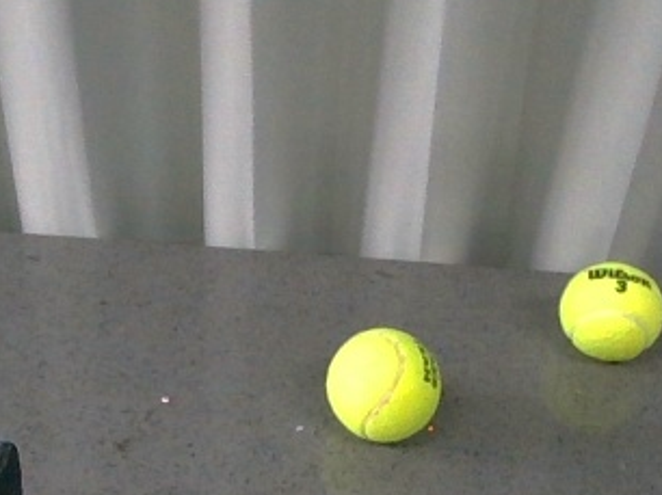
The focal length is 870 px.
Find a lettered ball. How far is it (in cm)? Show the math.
Position in the image: (608, 303)
Opposite edges: (565, 288), (658, 334)
Size in the image = √((658 − 565)² + (334 − 288)²) = 104 px
Real size ≈ 6.7 cm
Distance = focal length × real size ÷ size in the image = 870 × 6.7 ÷ 104 = 56.0 cm
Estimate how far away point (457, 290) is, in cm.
67.9
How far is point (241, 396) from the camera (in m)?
0.55
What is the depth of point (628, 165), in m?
0.65
